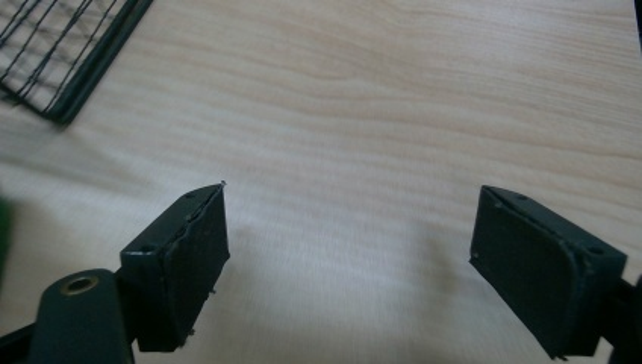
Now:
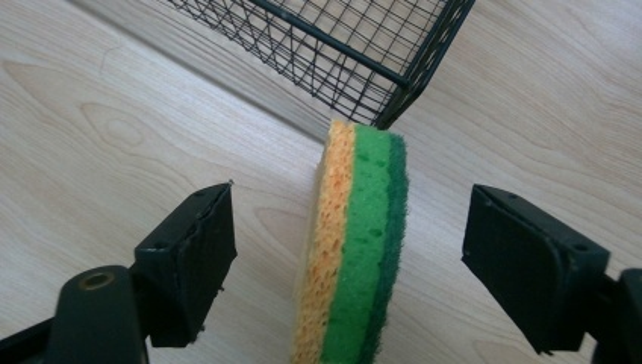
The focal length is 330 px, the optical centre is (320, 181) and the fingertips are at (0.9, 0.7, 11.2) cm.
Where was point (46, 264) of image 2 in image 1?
out of view
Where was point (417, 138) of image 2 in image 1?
[134, 111]
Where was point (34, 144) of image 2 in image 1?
out of view
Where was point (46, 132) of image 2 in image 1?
out of view
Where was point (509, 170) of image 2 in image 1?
[286, 120]
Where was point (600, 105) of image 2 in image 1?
[398, 15]
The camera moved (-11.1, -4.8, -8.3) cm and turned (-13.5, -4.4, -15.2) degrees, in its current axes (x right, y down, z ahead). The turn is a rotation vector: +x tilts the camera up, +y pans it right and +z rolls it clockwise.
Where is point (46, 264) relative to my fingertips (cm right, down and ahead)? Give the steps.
Match in image 1: out of view, so can't triangulate
Depth by eye ≈ 18.9 cm
Right of the camera ≈ -15.9 cm
Down from the camera ≈ 4.8 cm
From the fingertips = (right, down, depth) − fingertips = (-15.9, 4.8, 18.9) − (0.9, 0.7, 11.2) = (-16.8, 4.1, 7.7) cm
Is that point where the fingertips would close? no
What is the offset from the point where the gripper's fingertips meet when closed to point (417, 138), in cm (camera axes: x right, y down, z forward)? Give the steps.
Match in image 1: (134, 111)
Lens distortion: small
With the camera's turn undone = (134, 111) rotated by (13.5, 4.4, 15.2) degrees = (186, -19)
Shift in x = 186 − 417 = -231 px
Pixels from centre = 186 − 320 = -134 px
Depth = (focal length × move right − pixels from centre × move ahead) ÷ shift = (330 × (-11.1) − (-134) × (-8.3)) ÷ (-231) = (-3663 − 1112.2) ÷ (-231) = -4775.2 ÷ (-231) = 20.7 cm
Right of the camera = (x − centre x) × depth ÷ focal length = (417 − 320) × 20.7 ÷ 330 = 6.1 cm
Down from the camera = (y − centre y) × depth ÷ focal length = (138 − 181) × 20.7 ÷ 330 = -2.7 cm
From the fingertips = (right, down, depth) − fingertips = (6.1, -2.7, 20.7) − (0.9, 0.7, 11.2) = (5.2, -3.4, 9.5) cm
Is that point where the fingertips would close? no
